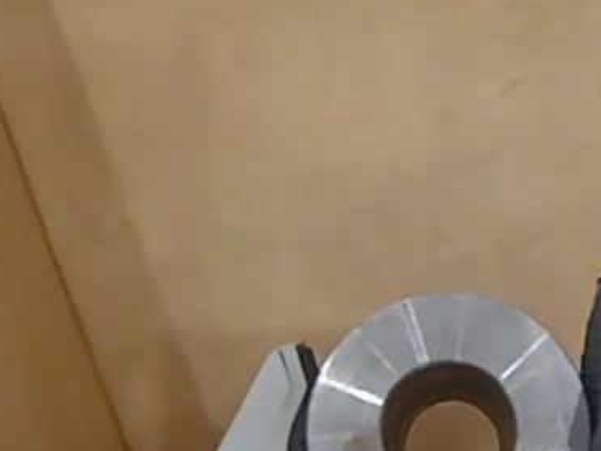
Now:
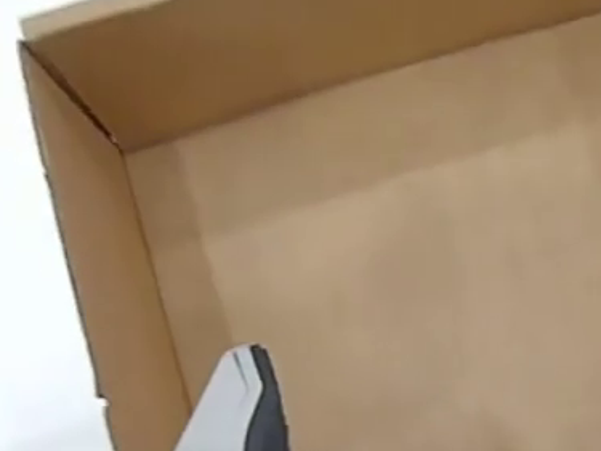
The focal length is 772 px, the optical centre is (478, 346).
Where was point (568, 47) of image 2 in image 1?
out of view
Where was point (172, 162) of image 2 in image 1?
out of view
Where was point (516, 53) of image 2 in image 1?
out of view
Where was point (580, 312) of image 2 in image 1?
out of view
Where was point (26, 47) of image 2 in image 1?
out of view
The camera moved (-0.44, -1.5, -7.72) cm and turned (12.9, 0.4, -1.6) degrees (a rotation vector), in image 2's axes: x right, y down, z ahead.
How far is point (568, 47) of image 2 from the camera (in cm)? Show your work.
Same point in image 1: out of view, so can't triangulate
Depth by eye ≈ 27.6 cm
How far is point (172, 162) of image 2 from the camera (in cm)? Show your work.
Same point in image 1: out of view, so can't triangulate
Depth by eye ≈ 26.3 cm
